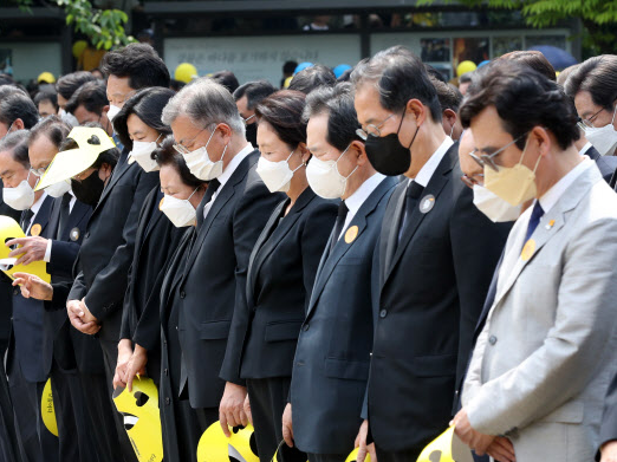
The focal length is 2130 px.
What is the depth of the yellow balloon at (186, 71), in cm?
2545.4
